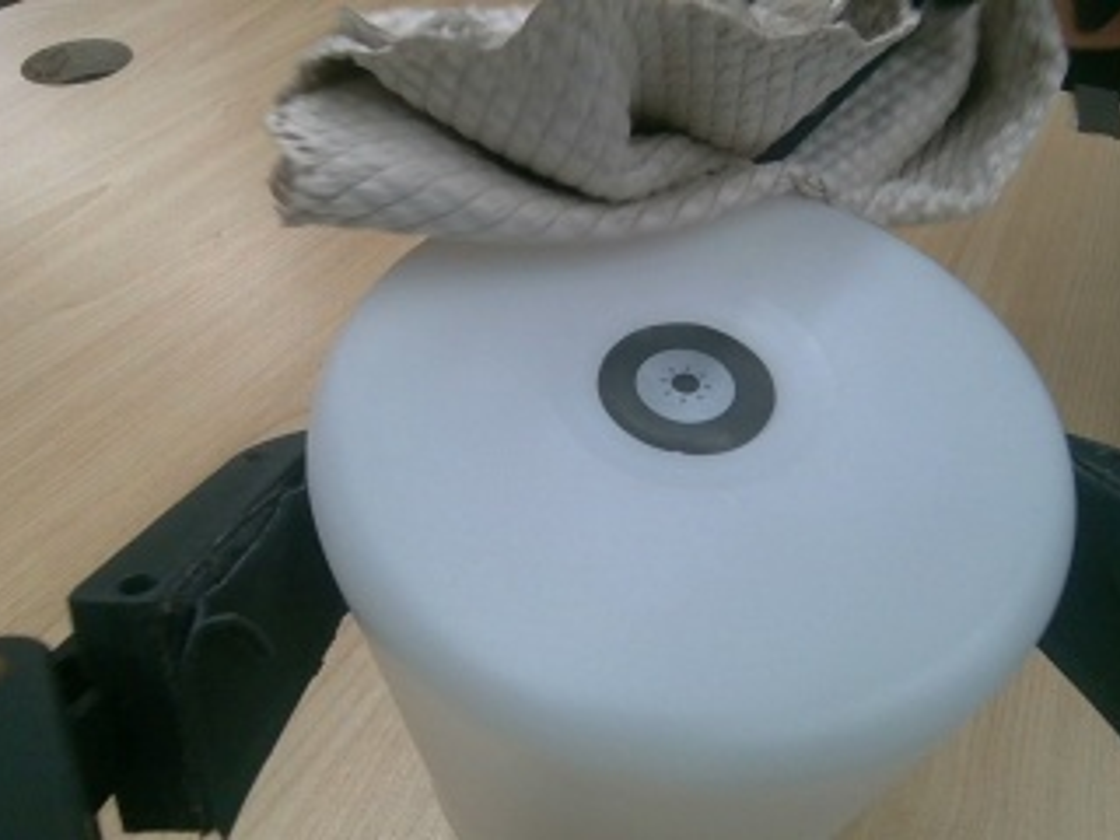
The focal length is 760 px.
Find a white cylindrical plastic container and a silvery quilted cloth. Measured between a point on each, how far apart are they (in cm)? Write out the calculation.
White cylindrical plastic container: pixel (694, 467), depth ~ 6.5 cm
Silvery quilted cloth: pixel (568, 117), depth ~ 7.4 cm
Offset across the image ~ 3.5 cm
Depth offset = 7.4 - 6.5 = 0.9 cm
Straight-line distance = sqrt(offset across the image**2 + depth offset**2) = sqrt(3.5**2 + 0.9**2) = 3.6 cm
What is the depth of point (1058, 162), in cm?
34.3
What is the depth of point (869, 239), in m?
0.08
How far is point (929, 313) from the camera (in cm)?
7.8
